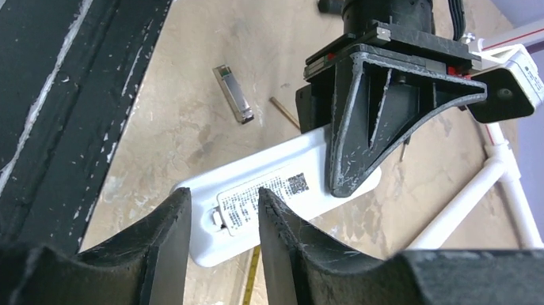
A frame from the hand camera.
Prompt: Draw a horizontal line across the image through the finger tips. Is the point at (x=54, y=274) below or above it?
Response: The point at (x=54, y=274) appears below the finger tips in the image.

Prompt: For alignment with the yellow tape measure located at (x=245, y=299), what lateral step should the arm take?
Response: Maybe 15 millimetres to the right.

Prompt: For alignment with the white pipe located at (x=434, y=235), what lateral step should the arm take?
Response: Maybe 256 millimetres to the right.

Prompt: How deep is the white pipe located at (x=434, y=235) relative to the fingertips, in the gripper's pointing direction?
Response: 117 millimetres ahead.

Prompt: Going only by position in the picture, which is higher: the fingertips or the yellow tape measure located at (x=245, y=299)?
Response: The fingertips are higher in the picture.

